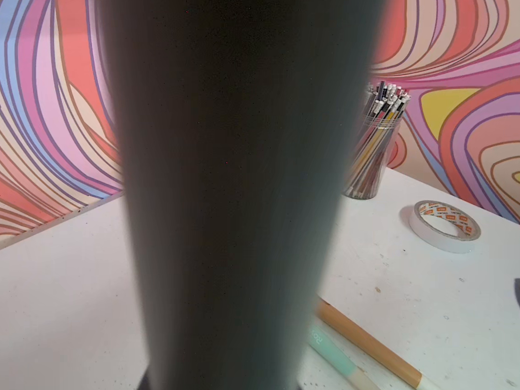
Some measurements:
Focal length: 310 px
How far apart sideways are the gripper tips and the mint-green handle, and in what direction? Give it in centimetres. Leave out the unit. Positive means right.
Answer:
11.6
Along the approach vector, what's the offset from the TCP to the mint-green handle? Give it in centimetres. Leave out the unit.
Answer:
14.8
Gripper-frame vertical error to the mint-green handle? Give it in centimetres. Leave out the unit. Positive means up.
Answer:
-24.1
